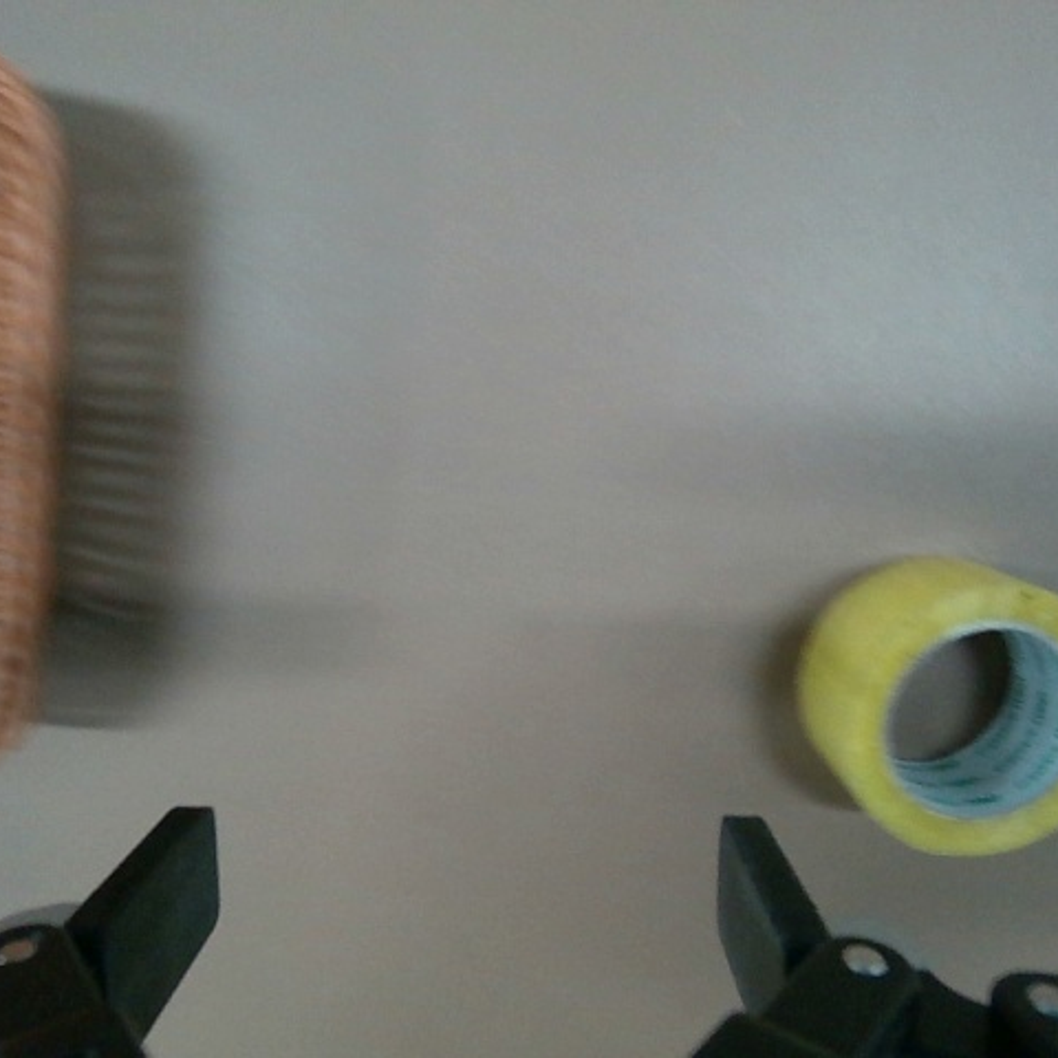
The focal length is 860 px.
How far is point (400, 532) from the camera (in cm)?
34.7
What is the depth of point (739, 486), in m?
0.347
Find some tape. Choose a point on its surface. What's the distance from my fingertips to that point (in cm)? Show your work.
Where the fingertips would meet: at (469, 861), depth ≈ 16.4 cm
Tape: at (1041, 759), depth ≈ 32.8 cm
Ahead = object depth - fingertip depth = 32.8 - 16.4 = 16.4 cm
Right of the fingertips ≈ 21.1 cm
Down from the fingertips ≈ 2.3 cm
Straight-line distance = √(ahead² + right² + down²) = √(16.4² + 21.1² + 2.3²) = 26.8 cm
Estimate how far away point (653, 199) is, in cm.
32.4
